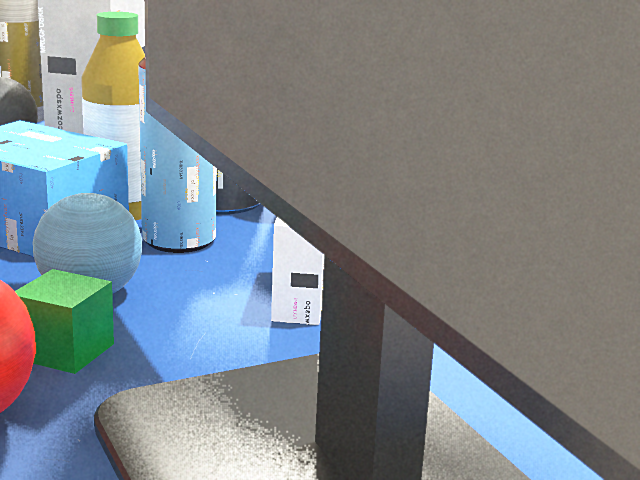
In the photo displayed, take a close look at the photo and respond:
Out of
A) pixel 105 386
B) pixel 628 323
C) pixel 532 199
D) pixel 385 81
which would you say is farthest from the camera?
pixel 105 386

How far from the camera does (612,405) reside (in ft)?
0.905

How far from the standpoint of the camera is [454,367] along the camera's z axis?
58.4 centimetres

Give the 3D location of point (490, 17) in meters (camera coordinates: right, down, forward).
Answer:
(0.050, -0.066, 0.304)

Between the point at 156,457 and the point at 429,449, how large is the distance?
0.127 meters

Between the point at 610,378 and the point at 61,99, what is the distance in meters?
0.677

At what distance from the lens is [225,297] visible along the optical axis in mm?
659

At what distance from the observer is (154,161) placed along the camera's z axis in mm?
701

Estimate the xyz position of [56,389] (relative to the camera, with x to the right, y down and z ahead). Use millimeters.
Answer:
(-139, 79, 541)

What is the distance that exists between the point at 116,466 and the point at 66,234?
0.615ft

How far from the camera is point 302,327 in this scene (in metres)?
0.623

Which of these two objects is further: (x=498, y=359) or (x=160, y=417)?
(x=160, y=417)

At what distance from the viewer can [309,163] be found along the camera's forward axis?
1.412ft

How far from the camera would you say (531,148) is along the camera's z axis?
294 mm

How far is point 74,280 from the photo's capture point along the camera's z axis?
1.892 ft

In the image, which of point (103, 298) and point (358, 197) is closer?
point (358, 197)

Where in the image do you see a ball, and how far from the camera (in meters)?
(89,239), 0.609 meters

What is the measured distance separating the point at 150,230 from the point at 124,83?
0.364 ft
